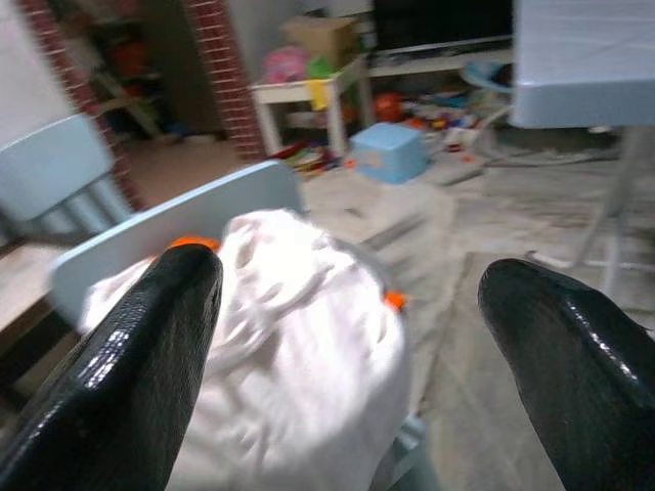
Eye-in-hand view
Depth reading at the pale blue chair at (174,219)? 0.574 meters
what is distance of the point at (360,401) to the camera 0.333 meters
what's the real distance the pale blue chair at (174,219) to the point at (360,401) 0.375 meters
